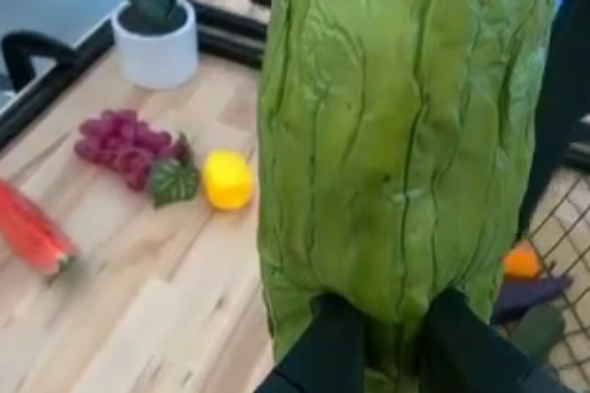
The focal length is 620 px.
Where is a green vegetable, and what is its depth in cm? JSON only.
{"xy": [410, 135], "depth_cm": 9.1}
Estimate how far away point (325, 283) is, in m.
0.103
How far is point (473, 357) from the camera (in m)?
0.079
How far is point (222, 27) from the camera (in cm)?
82.4
